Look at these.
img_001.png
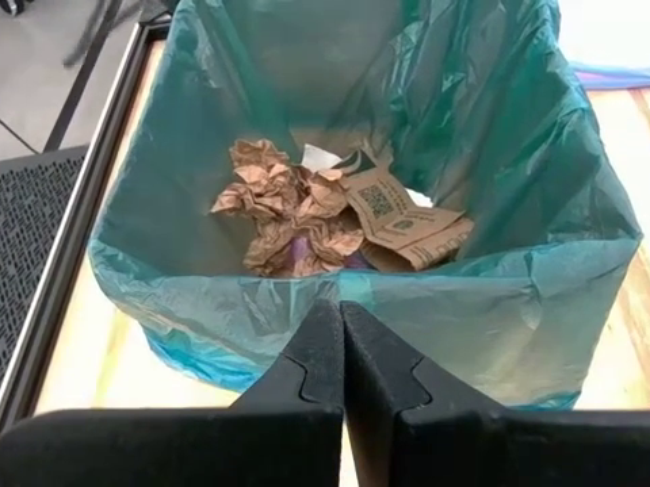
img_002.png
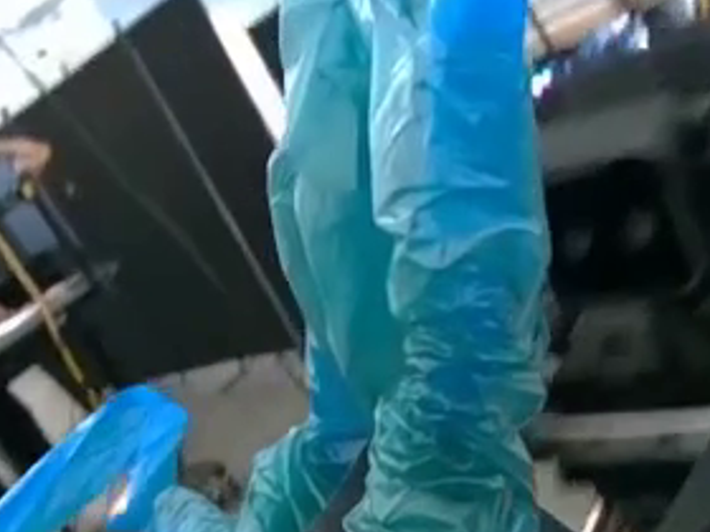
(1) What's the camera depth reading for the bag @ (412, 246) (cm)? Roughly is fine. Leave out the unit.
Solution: 8
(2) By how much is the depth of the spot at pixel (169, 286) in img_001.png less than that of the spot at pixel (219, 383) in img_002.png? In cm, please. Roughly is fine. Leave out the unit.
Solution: 383
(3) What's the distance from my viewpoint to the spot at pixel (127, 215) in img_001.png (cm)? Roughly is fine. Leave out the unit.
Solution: 20
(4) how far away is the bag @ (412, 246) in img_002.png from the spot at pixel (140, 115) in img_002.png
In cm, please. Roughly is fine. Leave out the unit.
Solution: 360
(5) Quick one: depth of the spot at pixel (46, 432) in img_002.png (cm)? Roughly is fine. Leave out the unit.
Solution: 277
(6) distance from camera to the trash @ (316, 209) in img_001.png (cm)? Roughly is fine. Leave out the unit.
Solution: 32
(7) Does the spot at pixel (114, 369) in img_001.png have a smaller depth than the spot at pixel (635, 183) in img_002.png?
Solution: no
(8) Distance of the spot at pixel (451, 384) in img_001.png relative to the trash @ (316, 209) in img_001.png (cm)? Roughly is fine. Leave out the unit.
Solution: 26
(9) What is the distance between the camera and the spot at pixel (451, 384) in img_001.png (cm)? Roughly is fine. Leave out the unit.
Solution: 7
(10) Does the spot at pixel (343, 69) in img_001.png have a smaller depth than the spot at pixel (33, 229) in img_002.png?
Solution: yes
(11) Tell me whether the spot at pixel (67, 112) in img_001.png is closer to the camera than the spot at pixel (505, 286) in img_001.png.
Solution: no
